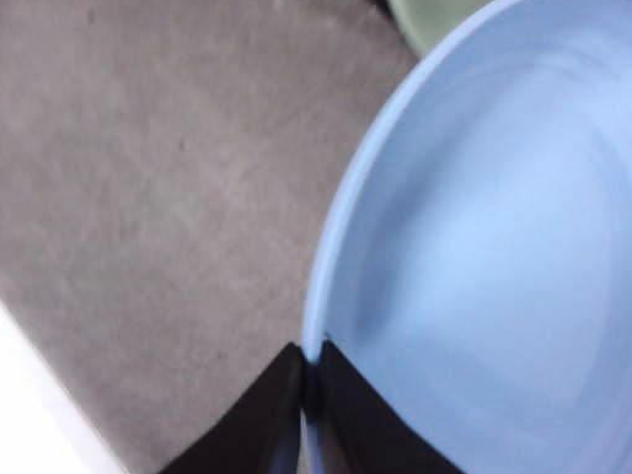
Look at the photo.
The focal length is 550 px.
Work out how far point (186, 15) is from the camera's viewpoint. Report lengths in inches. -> 14.4 inches
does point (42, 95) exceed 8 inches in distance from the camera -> Yes
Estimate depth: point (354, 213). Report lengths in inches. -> 5.0 inches
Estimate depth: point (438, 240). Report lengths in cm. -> 15.3 centimeters
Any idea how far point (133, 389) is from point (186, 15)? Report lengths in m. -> 0.240 meters
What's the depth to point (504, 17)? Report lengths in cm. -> 13.0 centimeters
